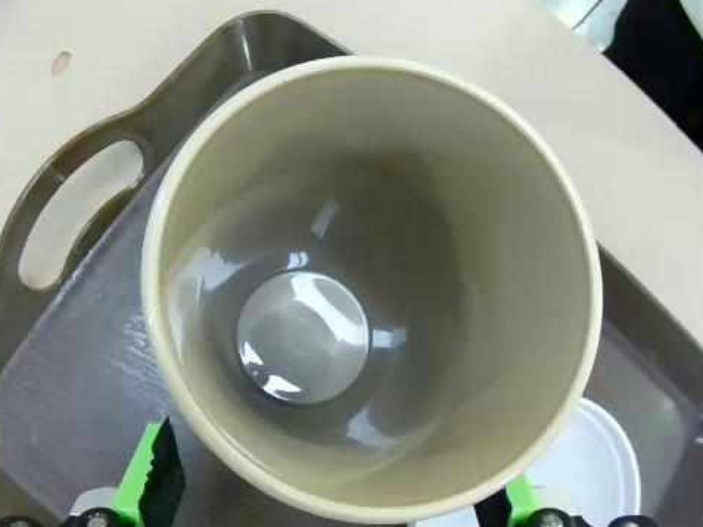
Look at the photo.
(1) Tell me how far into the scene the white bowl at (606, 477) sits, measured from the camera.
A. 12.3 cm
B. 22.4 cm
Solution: B. 22.4 cm
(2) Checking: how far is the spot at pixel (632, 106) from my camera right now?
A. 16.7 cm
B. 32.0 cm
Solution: B. 32.0 cm
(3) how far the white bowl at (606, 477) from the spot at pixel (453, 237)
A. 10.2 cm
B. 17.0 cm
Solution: B. 17.0 cm
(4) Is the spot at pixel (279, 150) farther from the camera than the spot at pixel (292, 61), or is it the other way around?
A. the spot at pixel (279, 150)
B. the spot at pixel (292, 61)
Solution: B. the spot at pixel (292, 61)
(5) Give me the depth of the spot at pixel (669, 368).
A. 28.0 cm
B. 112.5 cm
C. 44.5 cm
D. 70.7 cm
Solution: A. 28.0 cm
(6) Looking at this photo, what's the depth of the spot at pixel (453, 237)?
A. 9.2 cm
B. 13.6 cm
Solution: B. 13.6 cm
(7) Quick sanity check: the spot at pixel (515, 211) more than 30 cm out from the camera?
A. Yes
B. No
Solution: B. No
